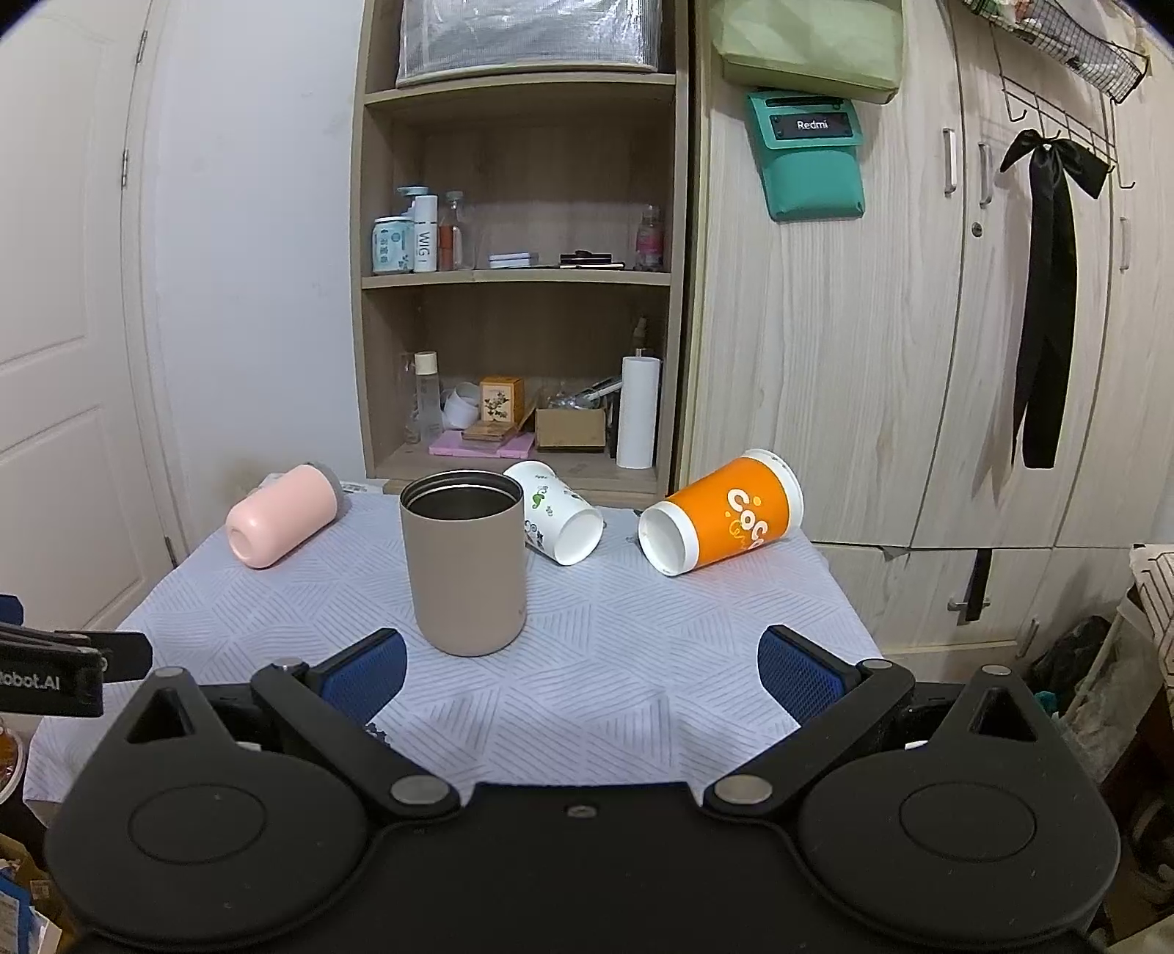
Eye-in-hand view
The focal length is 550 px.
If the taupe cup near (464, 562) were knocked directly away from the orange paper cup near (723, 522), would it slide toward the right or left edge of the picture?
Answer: Left.
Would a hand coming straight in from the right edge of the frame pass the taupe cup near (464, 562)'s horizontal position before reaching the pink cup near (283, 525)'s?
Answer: Yes.
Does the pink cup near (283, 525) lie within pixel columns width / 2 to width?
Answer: No.
